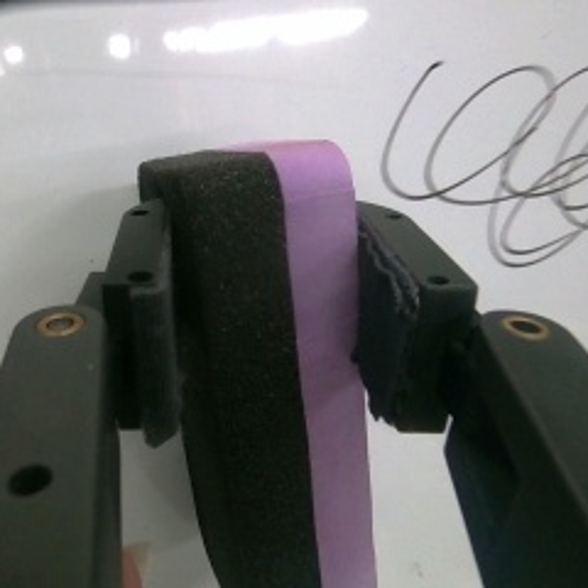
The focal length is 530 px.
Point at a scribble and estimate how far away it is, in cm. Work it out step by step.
Pixel: (584, 162)
Endpoints: (537, 67), (552, 255)
Span in pixels = √((552 − 537)² + (255 − 67)²) = 189 px
Physical span ≈ 6.7 cm
Depth = focal length × physical span / span in pixels = 530 × 6.7 / 189 = 18.8 cm
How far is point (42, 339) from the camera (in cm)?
7.2
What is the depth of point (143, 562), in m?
0.150
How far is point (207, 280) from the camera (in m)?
0.093
